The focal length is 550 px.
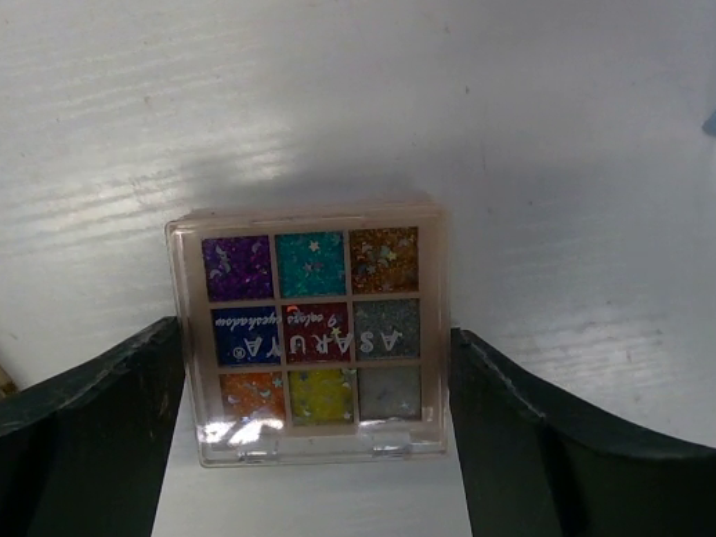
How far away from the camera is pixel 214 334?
0.465ft

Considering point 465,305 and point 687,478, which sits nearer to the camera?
point 687,478

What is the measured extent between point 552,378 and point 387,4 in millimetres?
113

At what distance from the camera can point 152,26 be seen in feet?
0.433

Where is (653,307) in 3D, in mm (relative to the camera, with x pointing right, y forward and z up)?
(84, 157, -11)

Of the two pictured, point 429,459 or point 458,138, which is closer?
point 458,138

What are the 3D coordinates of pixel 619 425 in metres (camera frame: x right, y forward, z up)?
(0.039, 0.081, -0.023)

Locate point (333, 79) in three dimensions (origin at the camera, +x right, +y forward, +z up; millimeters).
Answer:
(-6, 137, 48)

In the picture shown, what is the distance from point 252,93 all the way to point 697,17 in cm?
11.3

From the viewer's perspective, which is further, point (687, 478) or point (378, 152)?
point (378, 152)

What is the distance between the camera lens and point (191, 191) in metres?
0.142

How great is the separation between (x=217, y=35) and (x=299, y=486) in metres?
0.131

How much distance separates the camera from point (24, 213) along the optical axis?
0.464 ft

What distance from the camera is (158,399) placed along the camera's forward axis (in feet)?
0.401

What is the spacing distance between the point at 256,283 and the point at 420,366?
0.049 meters

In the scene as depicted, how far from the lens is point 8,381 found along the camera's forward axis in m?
0.152

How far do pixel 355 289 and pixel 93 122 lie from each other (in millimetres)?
80

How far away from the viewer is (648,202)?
14.9 cm

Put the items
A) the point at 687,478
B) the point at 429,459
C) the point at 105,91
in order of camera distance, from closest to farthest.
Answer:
the point at 687,478, the point at 105,91, the point at 429,459

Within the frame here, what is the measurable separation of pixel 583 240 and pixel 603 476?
0.101 m

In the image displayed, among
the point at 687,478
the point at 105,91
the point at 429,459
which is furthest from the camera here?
the point at 429,459

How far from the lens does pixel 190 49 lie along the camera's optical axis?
134mm

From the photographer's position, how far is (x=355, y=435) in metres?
0.151
